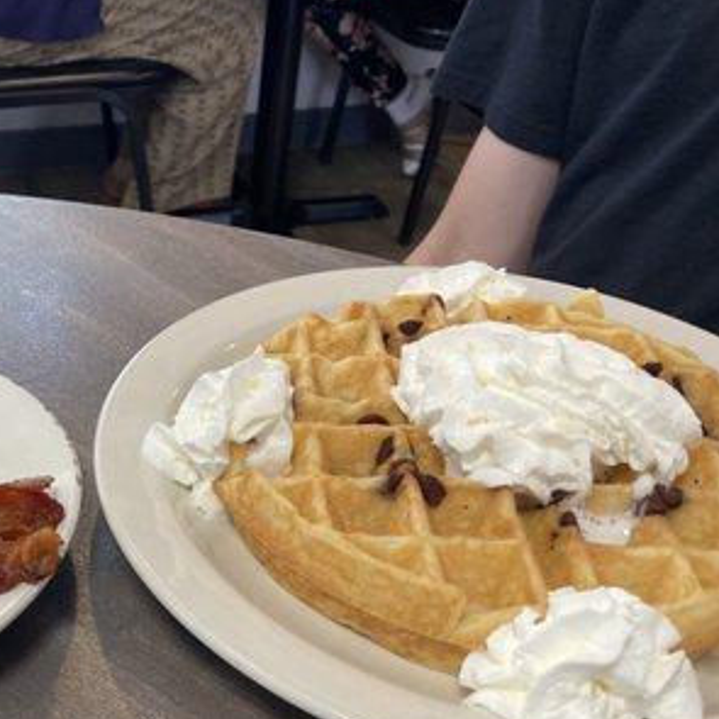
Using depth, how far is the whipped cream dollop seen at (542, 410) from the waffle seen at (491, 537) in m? Around 0.041 m.
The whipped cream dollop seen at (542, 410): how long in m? Around 0.093 m.
